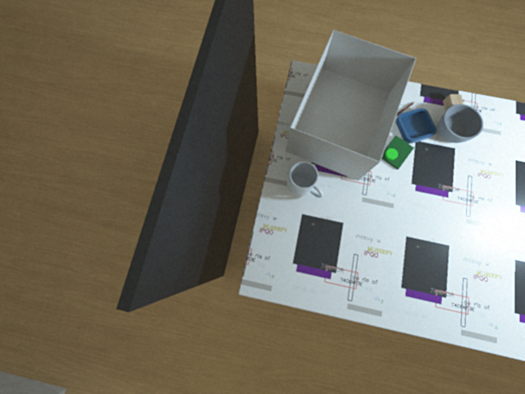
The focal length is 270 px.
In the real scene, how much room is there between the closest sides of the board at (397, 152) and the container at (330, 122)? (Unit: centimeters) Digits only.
3.4

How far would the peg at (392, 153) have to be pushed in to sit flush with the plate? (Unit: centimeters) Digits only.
1.0

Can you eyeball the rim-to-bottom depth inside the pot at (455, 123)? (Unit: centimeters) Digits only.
5.0

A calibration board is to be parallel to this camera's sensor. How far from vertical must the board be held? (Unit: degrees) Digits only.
77

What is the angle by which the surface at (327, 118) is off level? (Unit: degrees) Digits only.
0

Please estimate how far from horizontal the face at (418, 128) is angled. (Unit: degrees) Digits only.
0

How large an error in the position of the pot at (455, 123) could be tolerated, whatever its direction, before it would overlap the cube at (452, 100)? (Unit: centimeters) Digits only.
1.3

